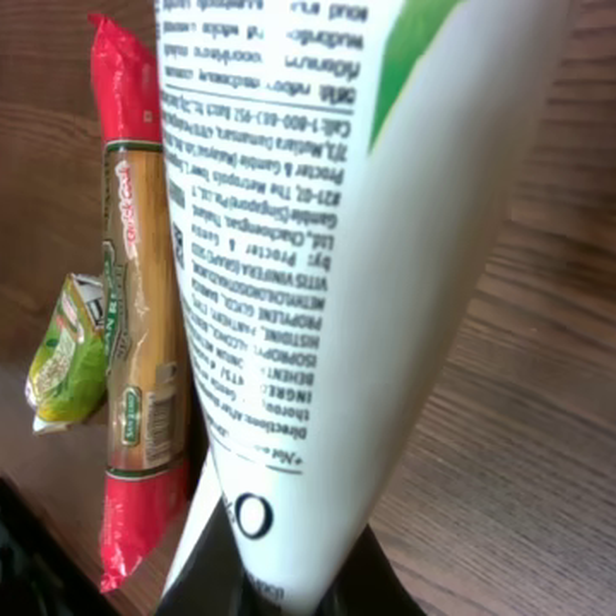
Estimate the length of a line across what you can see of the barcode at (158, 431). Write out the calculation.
Actual size ≈ 3.6 cm
Opposite edges: (156, 465), (160, 401)
Apparent size = √((160 − 156)² + (465 − 401)²) = 64 px
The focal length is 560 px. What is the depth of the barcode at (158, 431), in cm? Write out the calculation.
Distance = focal length × actual size / apparent size = 560 × 3.6 / 64 = 31.5 cm
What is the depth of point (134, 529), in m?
0.31
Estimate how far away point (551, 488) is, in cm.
21.7
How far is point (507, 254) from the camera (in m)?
0.22
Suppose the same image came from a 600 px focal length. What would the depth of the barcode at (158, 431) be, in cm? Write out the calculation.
Distance = focal length × actual size / apparent size = 600 × 3.6 / 64 = 33.8 cm
